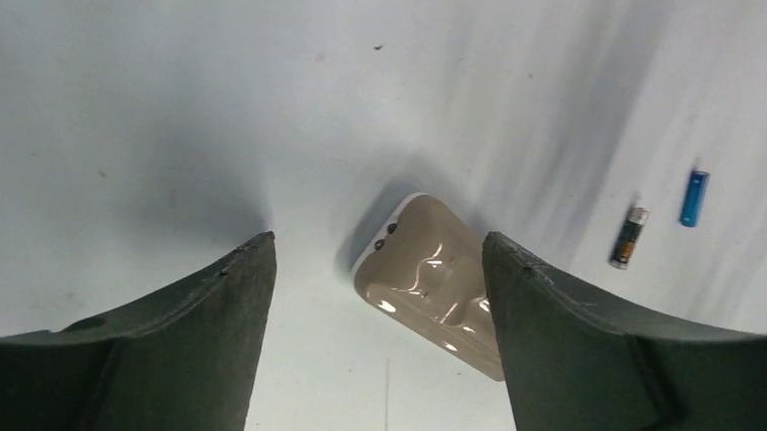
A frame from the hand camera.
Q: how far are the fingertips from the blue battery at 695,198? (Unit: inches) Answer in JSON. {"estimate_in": 11.3}
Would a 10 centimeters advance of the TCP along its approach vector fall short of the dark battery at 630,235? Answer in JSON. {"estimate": false}
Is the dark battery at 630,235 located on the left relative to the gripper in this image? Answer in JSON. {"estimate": false}
